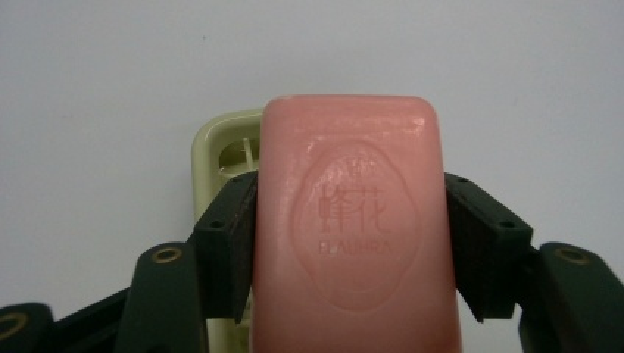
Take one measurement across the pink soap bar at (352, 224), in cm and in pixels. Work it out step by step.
Actual size ~ 4.8 cm
Edge pixels: (256, 224), (448, 224)
Apparent size = 448 - 256 = 192 px
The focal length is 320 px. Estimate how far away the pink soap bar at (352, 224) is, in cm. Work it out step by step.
Depth = focal length * actual size / apparent size = 320 * 4.8 / 192 = 8.0 cm
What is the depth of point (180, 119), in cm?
19.1
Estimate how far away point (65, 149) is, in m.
0.18
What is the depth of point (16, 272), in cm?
15.2
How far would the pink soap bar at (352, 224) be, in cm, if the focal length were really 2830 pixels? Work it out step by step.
Depth = focal length * actual size / apparent size = 2830 * 4.8 / 192 = 70.8 cm
